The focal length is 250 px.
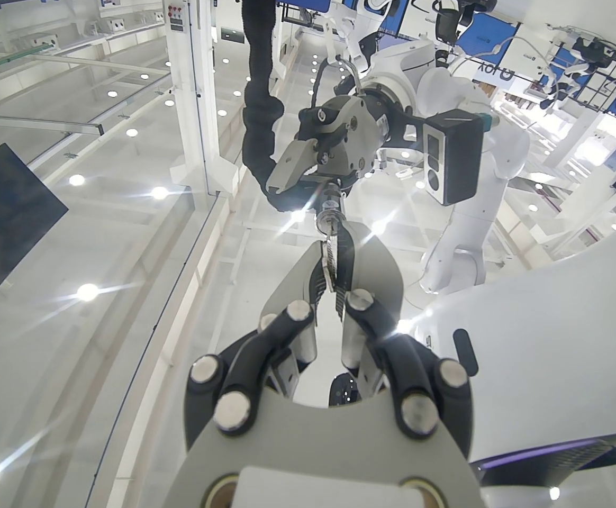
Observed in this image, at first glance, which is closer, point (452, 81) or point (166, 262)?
point (452, 81)

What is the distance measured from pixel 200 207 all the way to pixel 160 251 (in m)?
1.011

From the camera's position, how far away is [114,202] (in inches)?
146.14

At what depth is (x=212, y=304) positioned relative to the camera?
3622 mm

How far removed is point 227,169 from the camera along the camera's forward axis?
4.625 metres

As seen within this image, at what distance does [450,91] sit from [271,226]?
4326 mm

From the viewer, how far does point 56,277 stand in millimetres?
3060

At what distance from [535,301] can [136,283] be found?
3.990 metres

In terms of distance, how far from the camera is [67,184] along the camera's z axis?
138.16 inches

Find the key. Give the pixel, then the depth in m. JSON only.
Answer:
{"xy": [329, 247], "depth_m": 0.120}

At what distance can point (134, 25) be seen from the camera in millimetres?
4395

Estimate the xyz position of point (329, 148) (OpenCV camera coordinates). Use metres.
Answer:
(0.021, -0.087, 0.204)

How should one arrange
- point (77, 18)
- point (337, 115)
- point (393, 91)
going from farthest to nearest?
point (77, 18) → point (393, 91) → point (337, 115)

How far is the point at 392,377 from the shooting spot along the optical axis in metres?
0.067

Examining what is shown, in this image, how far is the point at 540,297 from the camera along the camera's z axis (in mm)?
334

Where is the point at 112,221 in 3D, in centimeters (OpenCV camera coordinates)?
(-272.1, -45.5, 359.7)

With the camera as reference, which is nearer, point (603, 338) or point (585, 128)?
point (603, 338)

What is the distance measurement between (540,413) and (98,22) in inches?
248.26
